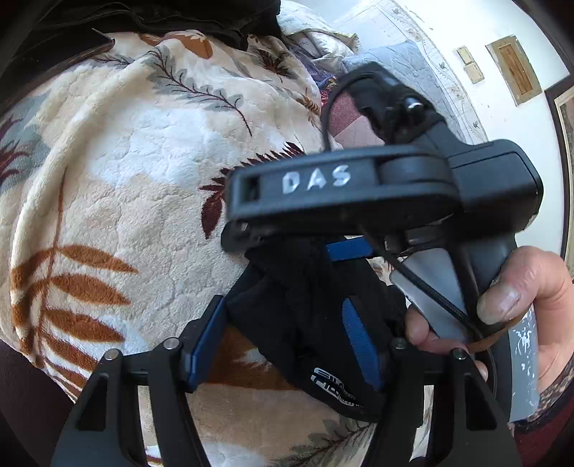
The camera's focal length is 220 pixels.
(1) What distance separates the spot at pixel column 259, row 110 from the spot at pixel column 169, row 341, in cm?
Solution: 24.5 centimetres
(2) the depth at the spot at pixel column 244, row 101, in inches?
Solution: Looks like 8.0 inches.
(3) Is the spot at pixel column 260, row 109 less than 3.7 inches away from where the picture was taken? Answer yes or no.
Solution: no
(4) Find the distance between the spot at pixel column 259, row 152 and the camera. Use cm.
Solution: 21.6 centimetres, roughly.
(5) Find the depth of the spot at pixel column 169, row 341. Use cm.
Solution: That's 7.3 centimetres.
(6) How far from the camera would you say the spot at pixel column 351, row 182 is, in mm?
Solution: Roughly 61 millimetres.
